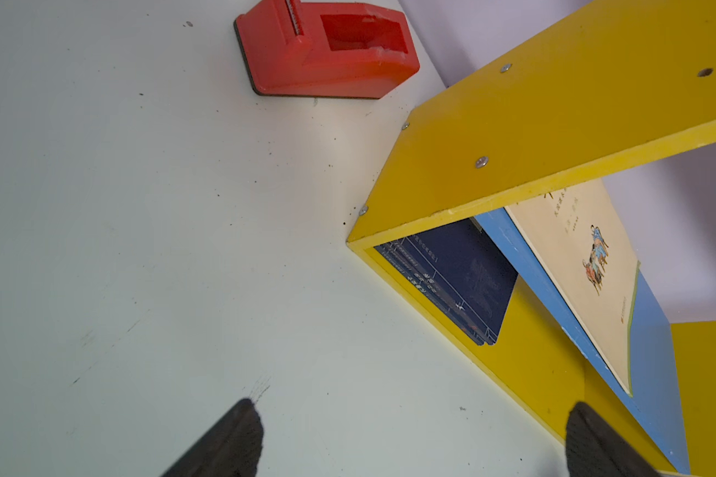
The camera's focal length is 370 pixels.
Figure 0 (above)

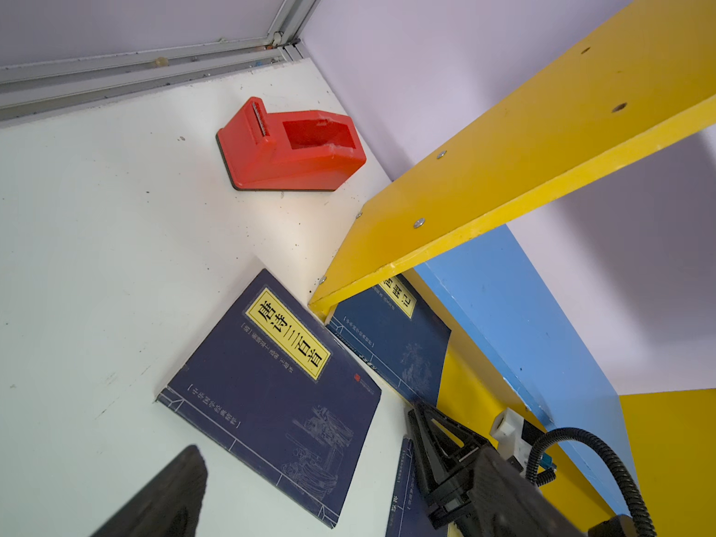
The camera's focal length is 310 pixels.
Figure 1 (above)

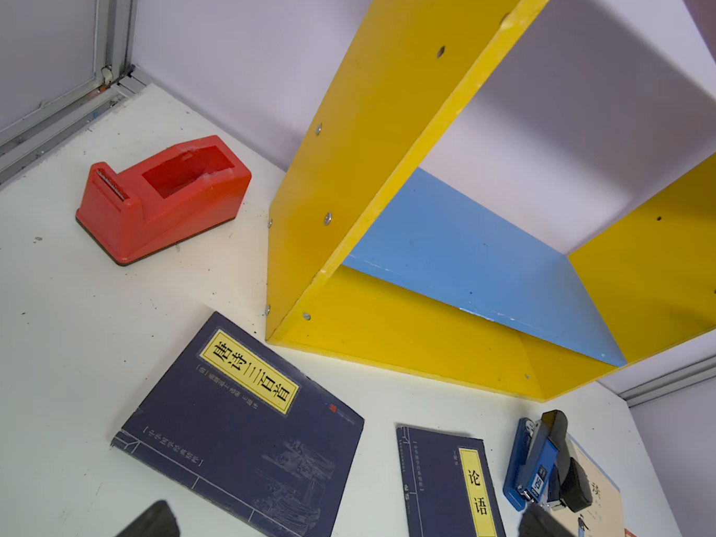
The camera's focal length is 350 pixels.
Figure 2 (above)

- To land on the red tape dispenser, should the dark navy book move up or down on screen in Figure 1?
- Up.
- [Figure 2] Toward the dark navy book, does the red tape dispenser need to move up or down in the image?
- Down.
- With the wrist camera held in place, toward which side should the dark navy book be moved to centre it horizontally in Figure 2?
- Right.
